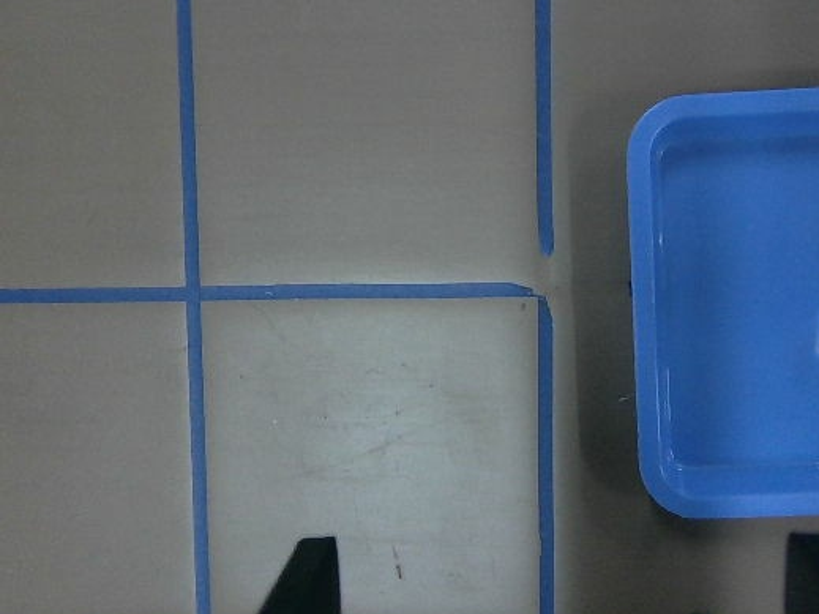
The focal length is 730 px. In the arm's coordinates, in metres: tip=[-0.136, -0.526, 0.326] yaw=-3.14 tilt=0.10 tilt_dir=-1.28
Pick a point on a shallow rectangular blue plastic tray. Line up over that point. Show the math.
Shallow rectangular blue plastic tray: at (786, 207)
Where the gripper would land: (547, 358)
Offset right in the image: about 0.159 m
Offset up in the image: about 0.097 m
Image right, in the arm's axes = (cos(yaw), sin(yaw)) = (cos(-3.14), sin(-3.14)) = (-1.000, -0.002)
Image up, in the arm's axes = (-sin(yaw), cos(yaw)) = (0.002, -1.000)
Move = offset right * image right + offset up * image up = 0.159 * (-1.000, -0.002) + 0.097 * (0.002, -1.000) = (-0.159, -0.097) m
Target = tip + move = (-0.136, -0.526) + (-0.159, -0.097) = (-0.295, -0.623) m
Distance to move = sqrt((-0.159)^2 + (-0.097)^2) = 0.186 m
Lined up before the move (within 0.02 m)? 0.186 >= 0.02, so no
